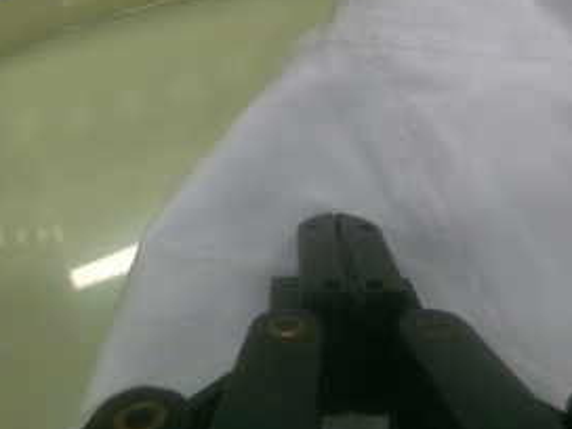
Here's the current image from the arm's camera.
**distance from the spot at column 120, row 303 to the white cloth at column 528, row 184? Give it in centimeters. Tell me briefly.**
Approximately 9.4 cm.

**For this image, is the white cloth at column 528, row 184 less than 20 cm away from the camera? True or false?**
True

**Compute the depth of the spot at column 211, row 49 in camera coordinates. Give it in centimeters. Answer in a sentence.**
Its depth is about 12.0 cm.

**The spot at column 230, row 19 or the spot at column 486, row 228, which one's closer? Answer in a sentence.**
The nearer one is the spot at column 486, row 228.

